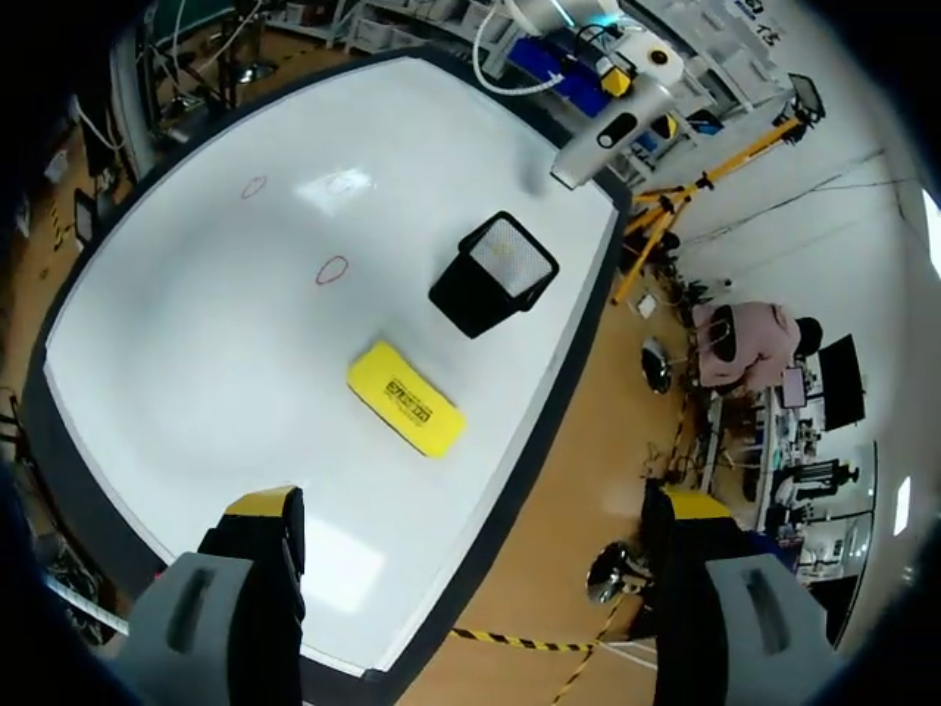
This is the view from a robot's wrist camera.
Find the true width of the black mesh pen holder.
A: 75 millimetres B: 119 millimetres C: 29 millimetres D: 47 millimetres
A

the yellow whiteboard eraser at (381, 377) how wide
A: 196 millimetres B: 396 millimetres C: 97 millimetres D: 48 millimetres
D

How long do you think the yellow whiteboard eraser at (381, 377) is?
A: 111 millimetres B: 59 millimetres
A

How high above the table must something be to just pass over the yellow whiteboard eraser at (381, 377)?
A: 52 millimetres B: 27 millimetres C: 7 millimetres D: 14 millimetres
B

